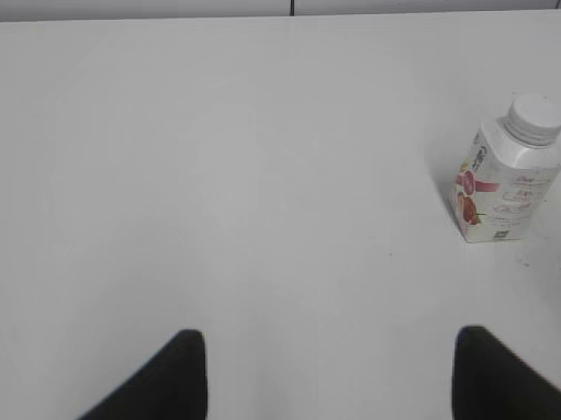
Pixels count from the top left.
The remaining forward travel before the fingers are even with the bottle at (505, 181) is 25.8 centimetres.
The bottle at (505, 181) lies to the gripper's right.
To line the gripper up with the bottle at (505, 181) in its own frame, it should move 12.4 centimetres right and 3.9 centimetres down.
